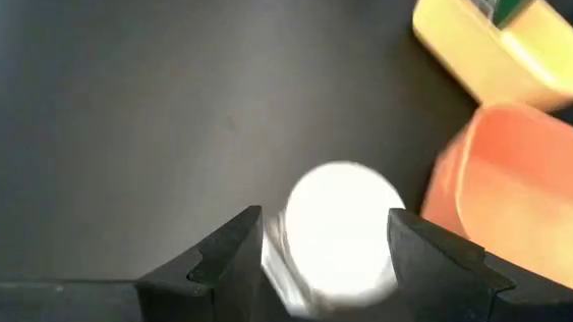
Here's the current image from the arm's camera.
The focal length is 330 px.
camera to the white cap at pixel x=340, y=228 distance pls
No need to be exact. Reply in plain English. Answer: Roughly 4in.
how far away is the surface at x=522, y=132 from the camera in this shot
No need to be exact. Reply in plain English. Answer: Looks like 9in.
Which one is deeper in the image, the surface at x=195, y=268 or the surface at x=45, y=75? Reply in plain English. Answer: The surface at x=45, y=75 is further away.
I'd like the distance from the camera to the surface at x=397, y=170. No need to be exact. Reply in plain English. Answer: Roughly 10in from the viewpoint.
